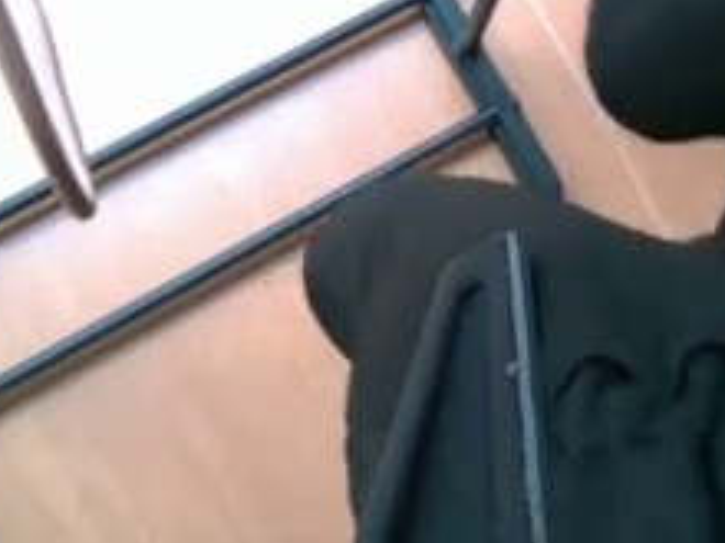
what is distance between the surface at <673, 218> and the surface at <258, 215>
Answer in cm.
48.0 cm
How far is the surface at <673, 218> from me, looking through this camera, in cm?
124.5 cm
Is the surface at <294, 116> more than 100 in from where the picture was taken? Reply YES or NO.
NO
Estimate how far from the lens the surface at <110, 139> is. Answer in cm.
122.5 cm
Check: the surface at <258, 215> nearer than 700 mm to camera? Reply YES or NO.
NO
